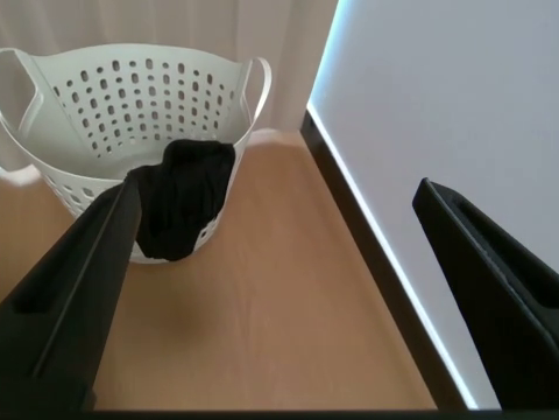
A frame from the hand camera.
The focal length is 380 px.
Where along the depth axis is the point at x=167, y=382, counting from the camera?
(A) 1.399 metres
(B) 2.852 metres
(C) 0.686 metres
C
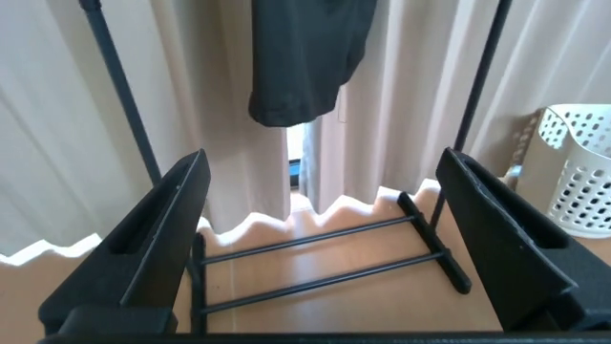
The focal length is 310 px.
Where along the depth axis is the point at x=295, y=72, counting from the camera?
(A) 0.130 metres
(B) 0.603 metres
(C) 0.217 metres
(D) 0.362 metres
D
